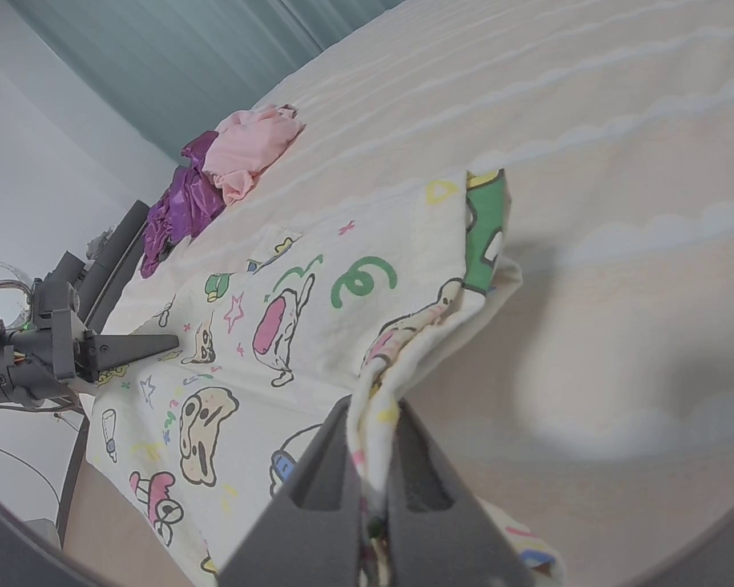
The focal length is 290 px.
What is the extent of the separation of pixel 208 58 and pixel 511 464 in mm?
2061

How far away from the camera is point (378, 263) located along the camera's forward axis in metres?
0.092

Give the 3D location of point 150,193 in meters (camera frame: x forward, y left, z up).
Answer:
(1.907, 1.717, 0.731)

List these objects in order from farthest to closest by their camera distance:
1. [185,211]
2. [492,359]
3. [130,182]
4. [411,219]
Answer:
1. [130,182]
2. [185,211]
3. [492,359]
4. [411,219]

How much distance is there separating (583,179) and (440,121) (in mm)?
138

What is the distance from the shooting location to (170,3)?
36.50 inches

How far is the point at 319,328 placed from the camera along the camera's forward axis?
0.333 ft

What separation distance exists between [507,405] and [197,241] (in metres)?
0.521

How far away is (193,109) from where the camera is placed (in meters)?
1.568

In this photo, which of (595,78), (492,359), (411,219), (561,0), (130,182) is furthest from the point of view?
(130,182)

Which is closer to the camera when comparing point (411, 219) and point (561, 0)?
point (411, 219)

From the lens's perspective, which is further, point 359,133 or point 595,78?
point 359,133

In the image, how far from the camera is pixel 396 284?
0.090 metres

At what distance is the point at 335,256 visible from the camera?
0.334ft

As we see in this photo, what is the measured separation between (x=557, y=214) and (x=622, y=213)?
0.030m

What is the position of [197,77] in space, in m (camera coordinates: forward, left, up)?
(1.356, 1.062, 1.288)

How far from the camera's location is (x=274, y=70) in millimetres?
1311

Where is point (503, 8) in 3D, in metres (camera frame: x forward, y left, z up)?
(0.269, -0.195, 0.386)

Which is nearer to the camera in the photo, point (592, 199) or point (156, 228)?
point (592, 199)

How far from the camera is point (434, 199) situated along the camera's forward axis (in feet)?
0.281

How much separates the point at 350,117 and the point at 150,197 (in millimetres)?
2352

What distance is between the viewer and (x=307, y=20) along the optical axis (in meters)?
1.057

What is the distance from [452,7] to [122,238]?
239.7 cm
